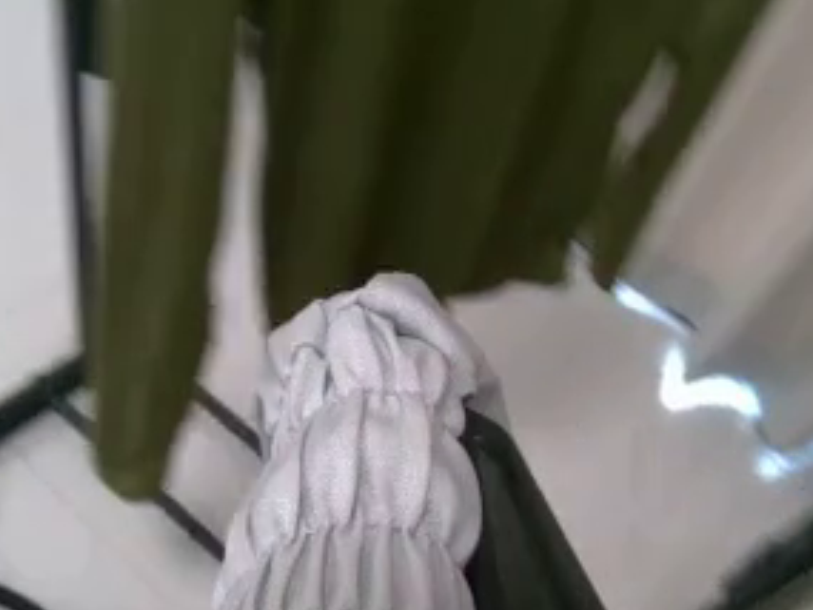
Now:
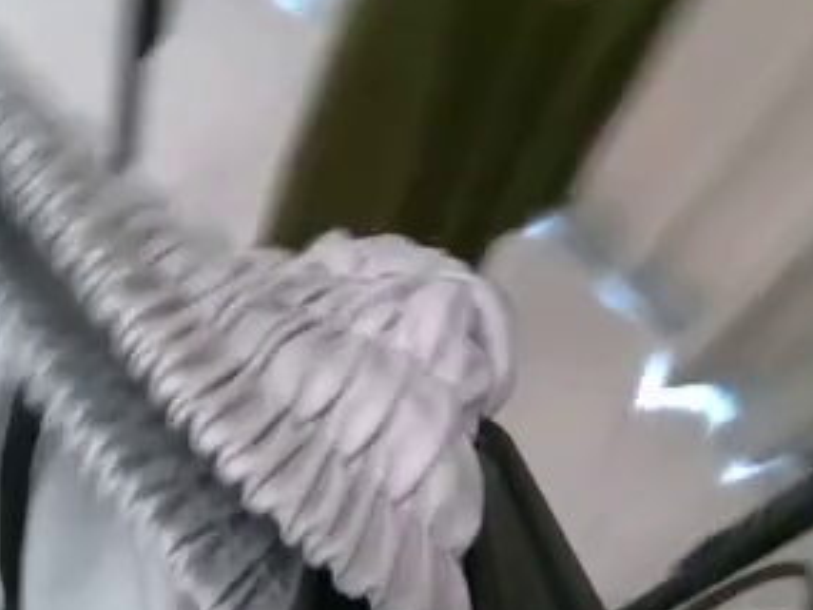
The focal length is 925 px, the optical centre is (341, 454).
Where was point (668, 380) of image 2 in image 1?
[687, 377]
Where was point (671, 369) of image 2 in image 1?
[688, 365]
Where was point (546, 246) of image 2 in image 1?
hidden
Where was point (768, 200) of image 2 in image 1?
[777, 181]
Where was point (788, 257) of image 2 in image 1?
[806, 238]
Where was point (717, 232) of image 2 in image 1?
[725, 220]
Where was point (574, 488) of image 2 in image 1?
[602, 504]
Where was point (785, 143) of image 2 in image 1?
[789, 119]
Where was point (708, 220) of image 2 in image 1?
[715, 209]
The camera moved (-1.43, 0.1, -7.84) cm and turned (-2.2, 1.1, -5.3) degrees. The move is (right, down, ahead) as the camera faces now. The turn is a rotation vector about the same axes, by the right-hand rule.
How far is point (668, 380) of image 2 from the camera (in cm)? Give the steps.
In image 1: (687, 377)
Lens distortion: small
With the camera's turn undone = (687, 377) rotated by (2.2, -1.1, 5.3) degrees = (675, 373)
Parallax in x = 675 - 668 = 7 px, too small to triangulate
Depth by eye: about 147.9 cm
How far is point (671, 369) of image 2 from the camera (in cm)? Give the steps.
In image 1: (688, 365)
Lens distortion: small
With the camera's turn undone = (688, 365) rotated by (2.2, -1.1, 5.3) degrees = (677, 361)
Parallax in y = 361 - 369 = -8 px, too small to triangulate
Depth by eye: about 147.9 cm
